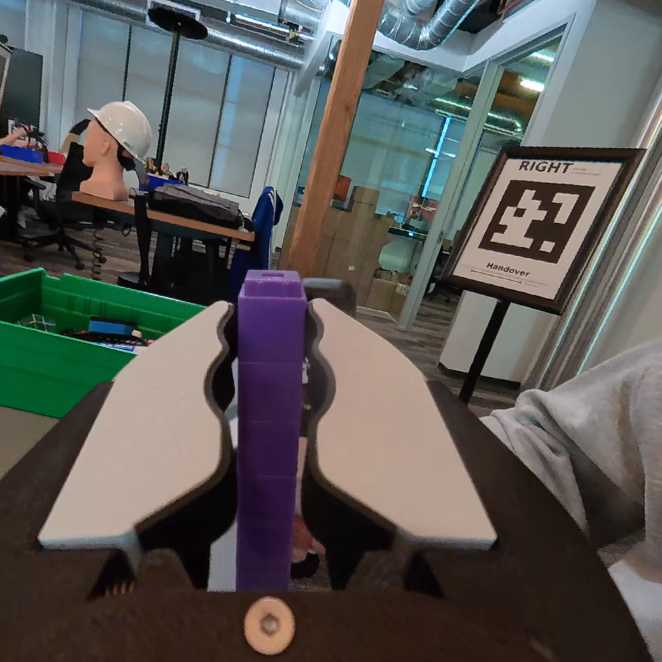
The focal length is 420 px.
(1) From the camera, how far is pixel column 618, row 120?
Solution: 2.90 m
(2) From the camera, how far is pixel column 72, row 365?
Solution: 0.39 m
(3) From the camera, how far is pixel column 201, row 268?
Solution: 2.34 m
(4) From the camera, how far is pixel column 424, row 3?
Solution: 3.47 m
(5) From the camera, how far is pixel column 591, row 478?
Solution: 0.41 m
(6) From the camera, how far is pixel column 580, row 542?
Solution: 0.07 m
